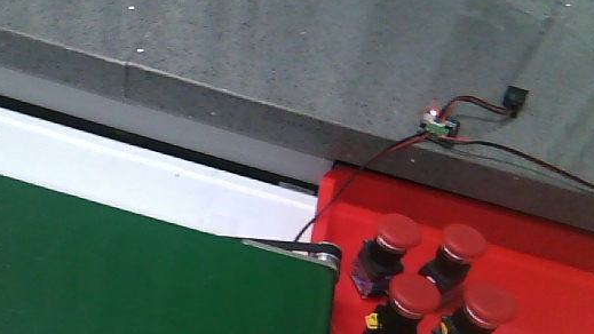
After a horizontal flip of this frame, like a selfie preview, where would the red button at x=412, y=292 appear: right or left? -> left
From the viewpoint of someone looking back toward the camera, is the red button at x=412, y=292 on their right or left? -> left
